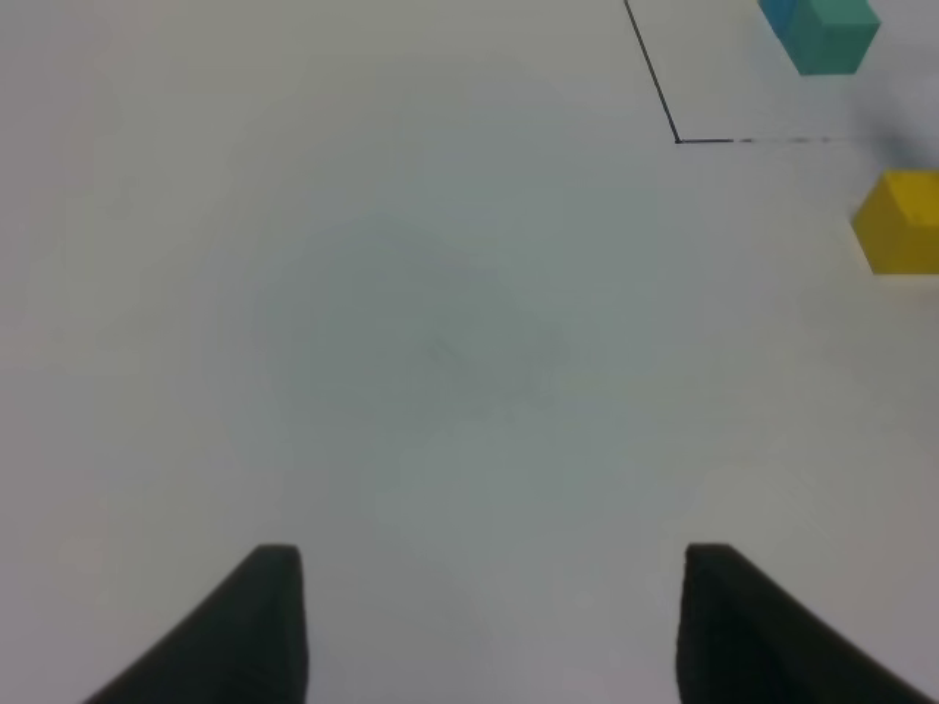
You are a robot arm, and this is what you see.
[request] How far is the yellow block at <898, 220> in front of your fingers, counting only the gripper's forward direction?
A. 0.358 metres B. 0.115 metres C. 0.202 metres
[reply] A. 0.358 metres
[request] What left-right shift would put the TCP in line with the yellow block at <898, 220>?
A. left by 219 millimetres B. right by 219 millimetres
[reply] B. right by 219 millimetres
